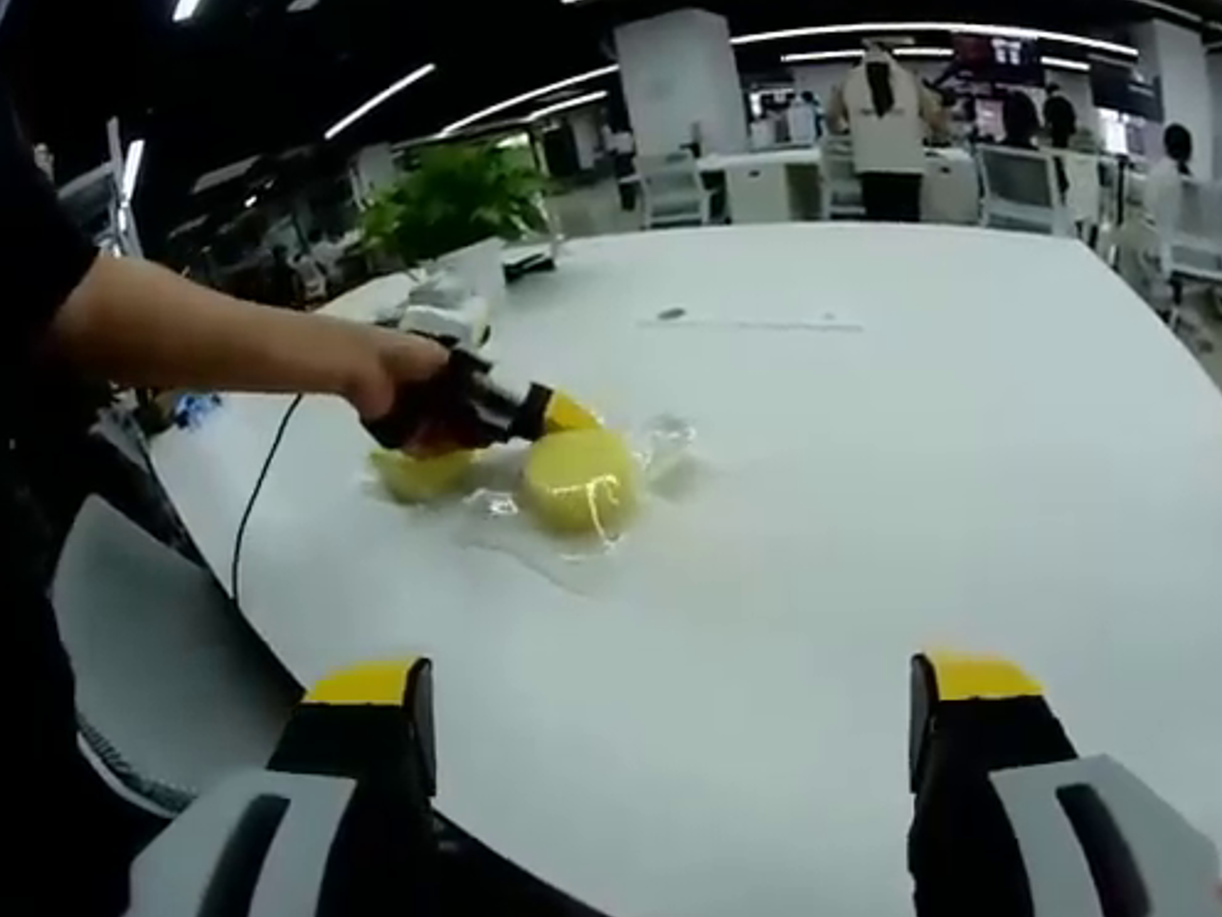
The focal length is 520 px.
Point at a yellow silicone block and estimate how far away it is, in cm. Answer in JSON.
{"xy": [580, 474], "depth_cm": 34.5}
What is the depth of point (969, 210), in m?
2.366
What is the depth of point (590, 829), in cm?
17.7
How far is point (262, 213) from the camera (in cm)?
380.6
